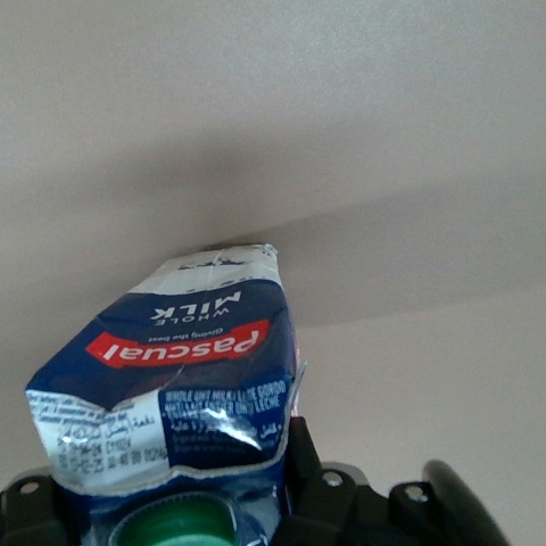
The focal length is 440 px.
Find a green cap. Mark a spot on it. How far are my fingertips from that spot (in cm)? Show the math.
Where the fingertips would meet: at (196, 435), depth ~ 16.4 cm
Green cap: at (185, 518), depth ~ 9.9 cm
Ahead = object depth - fingertip depth = 9.9 - 16.4 = -6.5 cm
Right of the fingertips ~ 0.2 cm
Down from the fingertips ~ -0.5 cm
Distance = sqrt(ahead**2 + right**2 + down**2) = sqrt((-6.5)**2 + 0.2**2 + (-0.5)**2) = 6.5 cm
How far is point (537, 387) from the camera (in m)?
0.332
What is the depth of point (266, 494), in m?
0.106
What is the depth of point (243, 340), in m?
0.132
